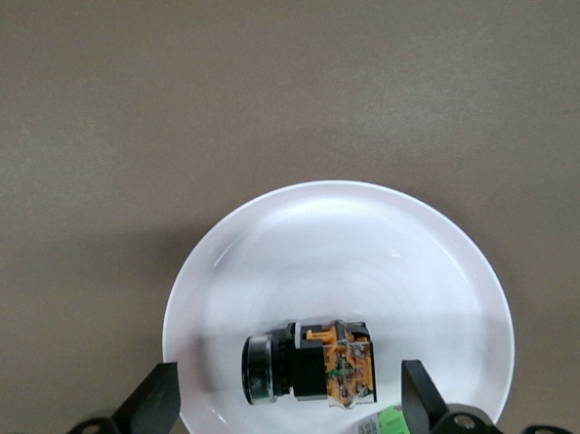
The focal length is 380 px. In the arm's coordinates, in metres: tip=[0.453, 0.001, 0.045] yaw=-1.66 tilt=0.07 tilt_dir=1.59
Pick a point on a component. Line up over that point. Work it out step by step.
Component: pixel (322, 361)
Going straight down, the gripper lands at: (296, 341)
Gap right in the image: about 0.014 m
Gap up in the image: about -0.008 m
Image right, in the arm's axes = (cos(yaw), sin(yaw)) = (cos(-1.66), sin(-1.66)) = (-0.089, -0.996)
Image up, in the arm's axes = (-sin(yaw), cos(yaw)) = (0.996, -0.089)
Move = gap right * image right + gap up * image up = 0.014 * (-0.089, -0.996) + (-0.008) * (0.996, -0.089) = (-0.009, -0.013) m
Target = tip + move = (0.453, 0.001) + (-0.009, -0.013) = (0.444, -0.012) m
Distance to move = sqrt((-0.009)^2 + (-0.013)^2) = 0.016 m
Already lined up (within 0.02 m)? 0.016 < 0.02, so yes
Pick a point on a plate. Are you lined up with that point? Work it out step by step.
Plate: pixel (324, 251)
Going straight down, the gripper lands at: (296, 341)
Gap right in the image: about 0.013 m
Gap up in the image: about 0.043 m
Image right, in the arm's axes = (cos(yaw), sin(yaw)) = (cos(-1.66), sin(-1.66)) = (-0.089, -0.996)
Image up, in the arm's axes = (-sin(yaw), cos(yaw)) = (0.996, -0.089)
Move = gap right * image right + gap up * image up = 0.013 * (-0.089, -0.996) + 0.043 * (0.996, -0.089) = (0.042, -0.017) m
Target = tip + move = (0.453, 0.001) + (0.042, -0.017) = (0.495, -0.016) m
Distance to move = sqrt(0.042^2 + (-0.017)^2) = 0.045 m
Lined up (within 0.02 m)? 0.045 >= 0.02, so no
